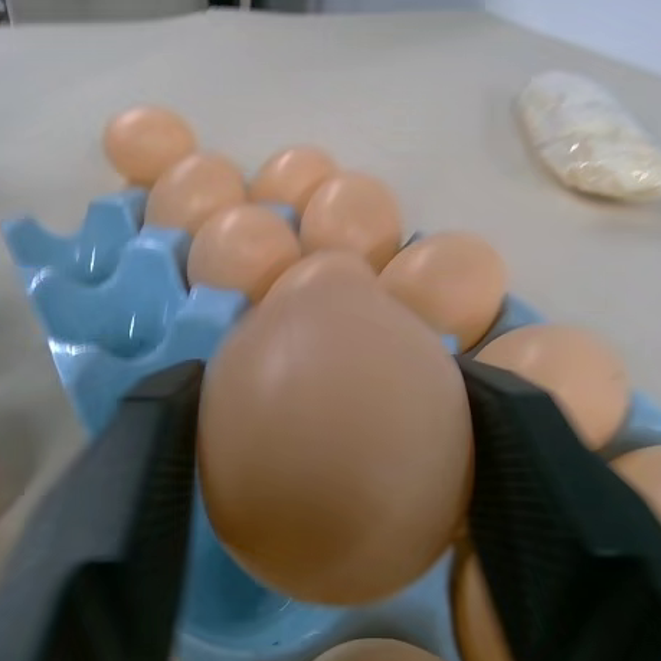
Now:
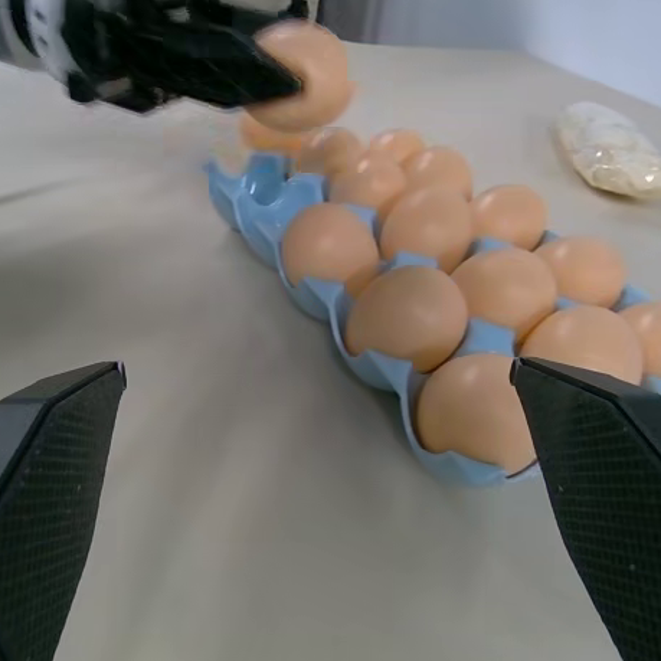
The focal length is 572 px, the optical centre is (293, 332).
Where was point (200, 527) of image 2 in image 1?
out of view
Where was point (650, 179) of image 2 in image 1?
[640, 177]
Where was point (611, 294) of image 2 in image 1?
[606, 418]
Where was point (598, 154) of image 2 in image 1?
[573, 148]
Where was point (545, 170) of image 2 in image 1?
[508, 166]
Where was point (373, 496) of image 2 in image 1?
out of view
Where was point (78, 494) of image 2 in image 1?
on the gripper
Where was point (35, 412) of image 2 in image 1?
on the gripper
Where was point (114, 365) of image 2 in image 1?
on the gripper
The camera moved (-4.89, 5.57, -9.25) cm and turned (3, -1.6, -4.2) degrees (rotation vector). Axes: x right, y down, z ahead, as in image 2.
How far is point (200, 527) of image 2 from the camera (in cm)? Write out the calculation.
In image 1: out of view, so can't triangulate
Estimated depth ≈ 18.2 cm
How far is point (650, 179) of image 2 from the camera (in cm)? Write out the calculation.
In image 1: (640, 177)
Lens distortion: small
With the camera's turn undone = (640, 177) rotated by (-3, 1.6, 4.2) degrees = (667, 233)
Shift in y = 233 - 179 = 54 px
Pixels from centre = 233 - 332 = -99 px
Depth = (focal length · move down - pixels from centre · move ahead) / shift = (572 · 5.57 - (-99) · (-9.25)) / 54 = (3186.04 - 915.75) / 54 = 2270.29 / 54 = 42.0 cm
